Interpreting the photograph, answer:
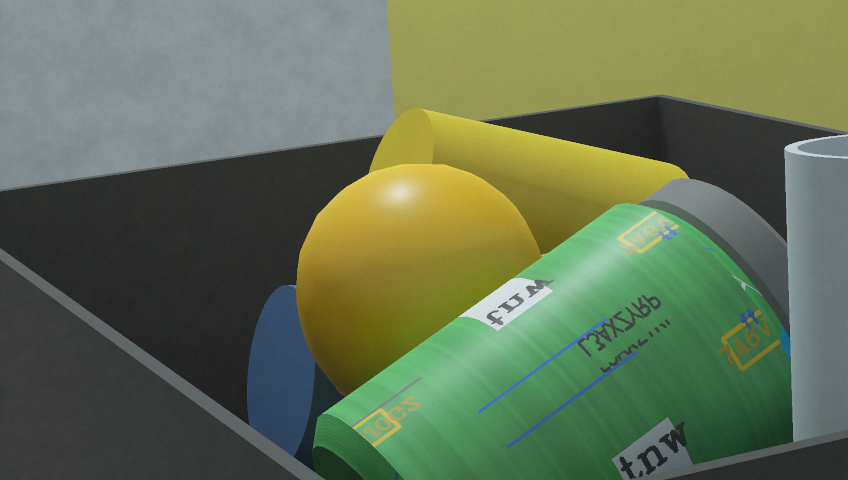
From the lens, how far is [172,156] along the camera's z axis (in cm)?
323.1

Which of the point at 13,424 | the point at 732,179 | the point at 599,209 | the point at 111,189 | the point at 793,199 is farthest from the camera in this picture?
the point at 732,179

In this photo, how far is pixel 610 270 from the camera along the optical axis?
54.1 centimetres

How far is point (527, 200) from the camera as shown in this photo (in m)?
0.69

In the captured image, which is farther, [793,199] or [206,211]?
[206,211]

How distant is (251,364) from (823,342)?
0.890 ft

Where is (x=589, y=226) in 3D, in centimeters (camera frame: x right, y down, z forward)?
(4.5, -0.4, 56.7)

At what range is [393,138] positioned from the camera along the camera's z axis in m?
0.71

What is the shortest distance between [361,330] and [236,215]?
0.18 meters

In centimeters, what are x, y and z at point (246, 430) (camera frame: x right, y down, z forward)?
(-3.7, 4.0, 44.0)

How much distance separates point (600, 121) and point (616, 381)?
0.32 m

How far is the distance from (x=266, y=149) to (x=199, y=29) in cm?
21.0

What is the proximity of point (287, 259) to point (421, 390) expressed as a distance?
263 mm

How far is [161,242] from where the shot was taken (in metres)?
0.76

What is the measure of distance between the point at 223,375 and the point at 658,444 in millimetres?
290

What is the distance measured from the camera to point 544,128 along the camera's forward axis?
2.694ft

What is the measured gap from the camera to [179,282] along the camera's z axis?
2.518 feet

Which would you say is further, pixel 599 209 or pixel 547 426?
pixel 599 209

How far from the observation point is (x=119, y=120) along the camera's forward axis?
3224 millimetres

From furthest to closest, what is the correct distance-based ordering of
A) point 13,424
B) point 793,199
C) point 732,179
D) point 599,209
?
point 732,179 → point 599,209 → point 13,424 → point 793,199

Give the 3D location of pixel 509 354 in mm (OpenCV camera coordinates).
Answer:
(22, 29, 529)

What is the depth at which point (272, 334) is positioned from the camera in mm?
694
